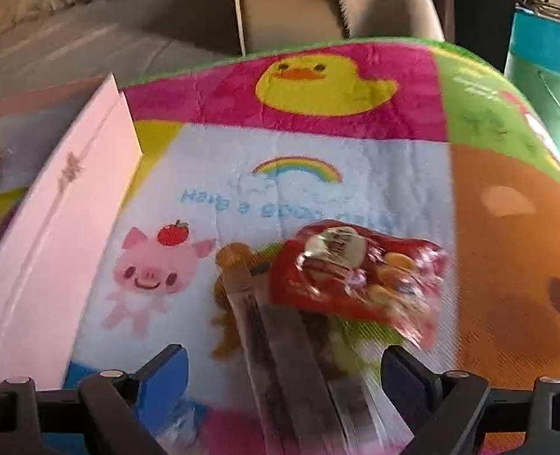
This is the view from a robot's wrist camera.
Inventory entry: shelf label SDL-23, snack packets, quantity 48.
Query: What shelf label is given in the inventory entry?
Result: SDL-23
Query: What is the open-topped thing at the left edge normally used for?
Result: Holding or storing things
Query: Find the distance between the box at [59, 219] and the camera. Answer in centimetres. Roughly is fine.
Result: 18 cm
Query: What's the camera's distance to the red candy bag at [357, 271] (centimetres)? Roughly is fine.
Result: 18 cm
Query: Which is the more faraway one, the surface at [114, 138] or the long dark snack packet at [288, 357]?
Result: The surface at [114, 138]
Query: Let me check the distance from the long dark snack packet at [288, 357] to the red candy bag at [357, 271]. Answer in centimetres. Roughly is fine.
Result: 5 cm
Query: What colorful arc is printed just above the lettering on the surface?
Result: A rainbow
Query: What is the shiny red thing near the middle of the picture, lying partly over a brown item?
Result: A red wrapped packet
